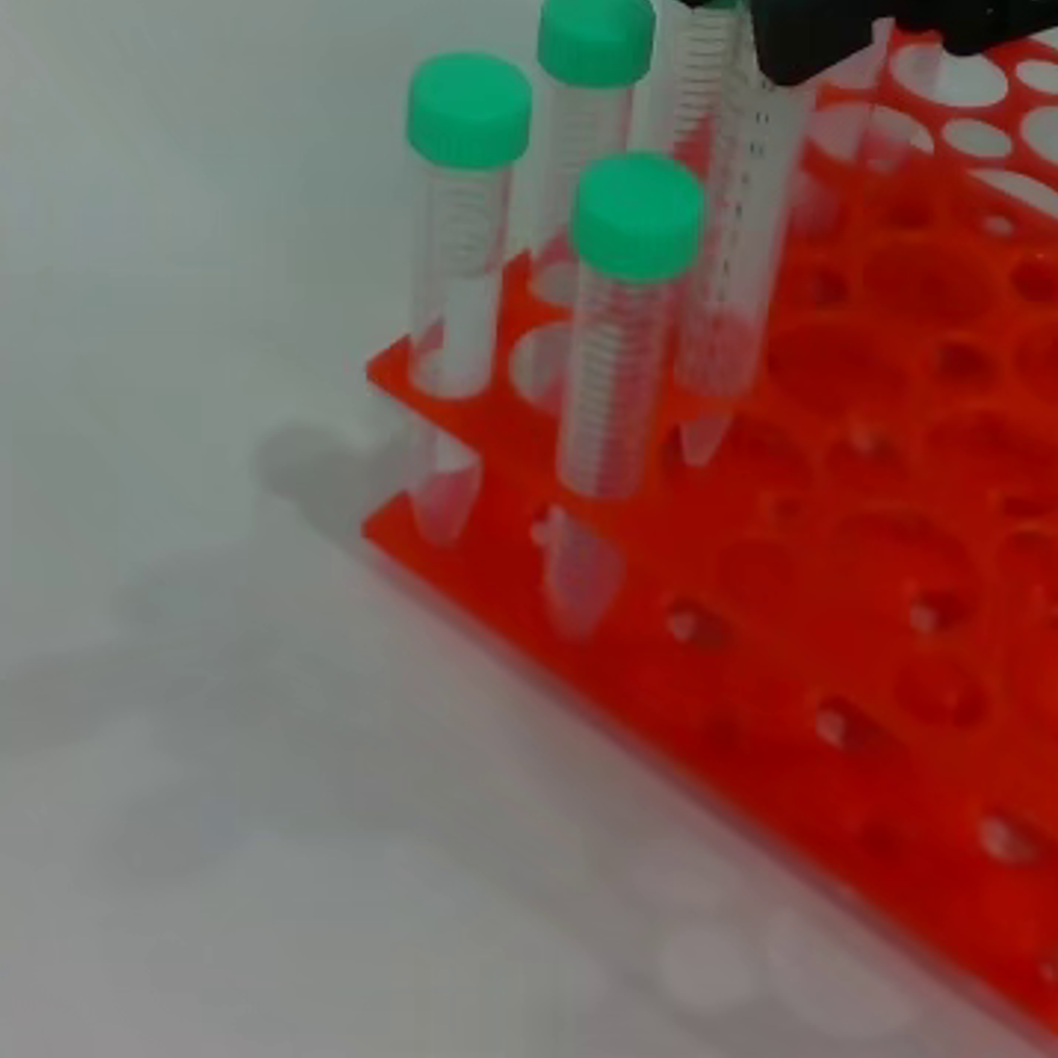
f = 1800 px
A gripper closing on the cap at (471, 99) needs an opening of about 20 millimetres.
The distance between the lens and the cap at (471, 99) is 290 millimetres.
